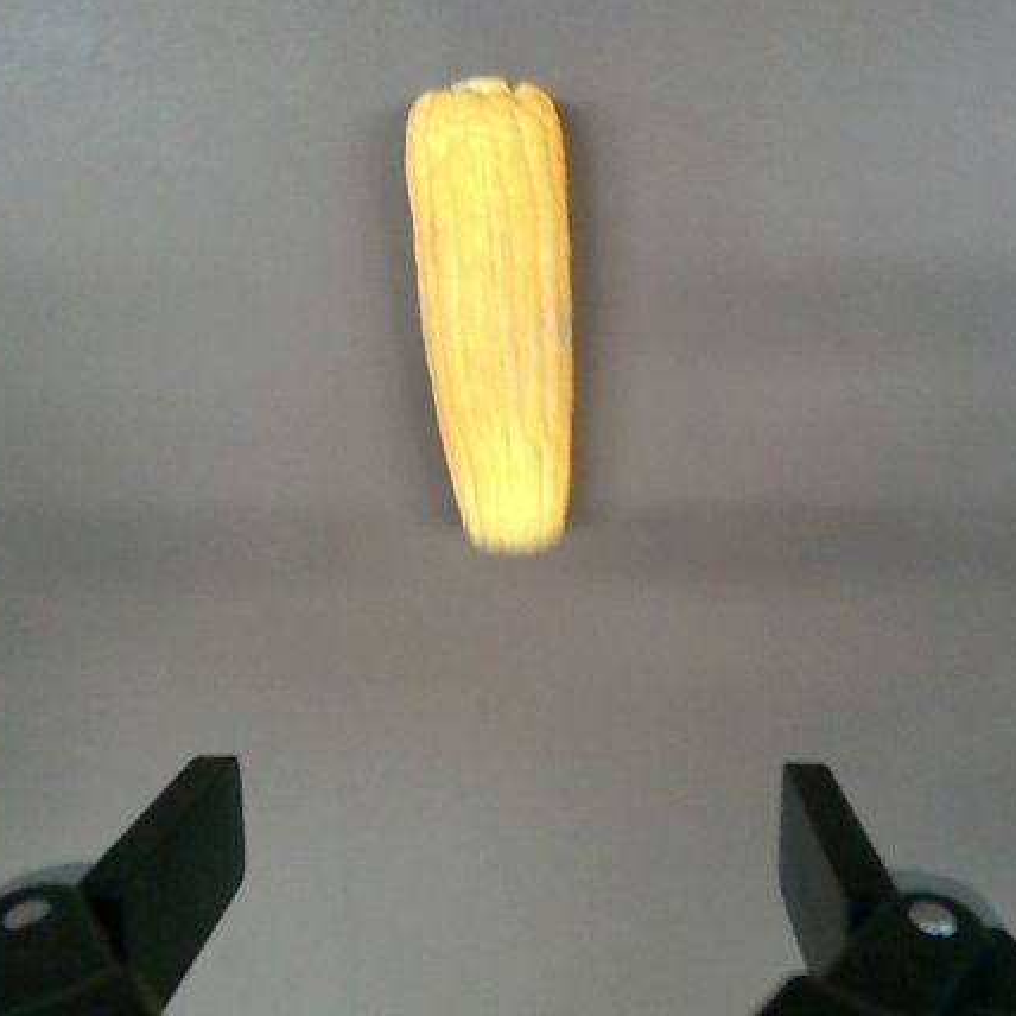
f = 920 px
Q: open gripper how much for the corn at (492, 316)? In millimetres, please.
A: 49 mm.
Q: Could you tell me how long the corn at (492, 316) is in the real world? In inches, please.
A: 6.2 in.
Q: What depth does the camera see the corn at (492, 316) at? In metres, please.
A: 0.289 m.
